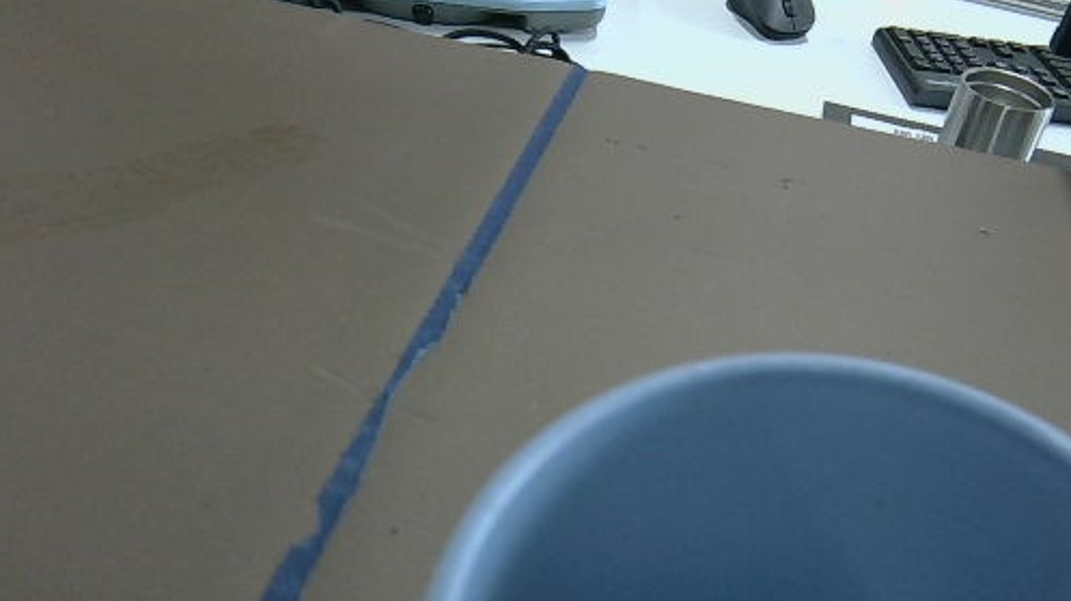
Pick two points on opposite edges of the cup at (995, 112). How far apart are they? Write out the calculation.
Physical size ~ 5.5 cm
Opposite edges: (952, 101), (1046, 125)
Size in pixels = sqrt((1046 - 952)**2 + (125 - 101)**2) = 97 px
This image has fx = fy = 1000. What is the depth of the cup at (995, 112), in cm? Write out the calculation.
Depth = focal length * physical size / size in pixels = 1000 * 5.5 / 97 = 56.7 cm
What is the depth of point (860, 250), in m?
0.459
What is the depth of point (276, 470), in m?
0.304
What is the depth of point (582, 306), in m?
0.392
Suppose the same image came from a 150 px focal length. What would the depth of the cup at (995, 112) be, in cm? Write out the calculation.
Depth = focal length * physical size / size in pixels = 150 * 5.5 / 97 = 8.5 cm
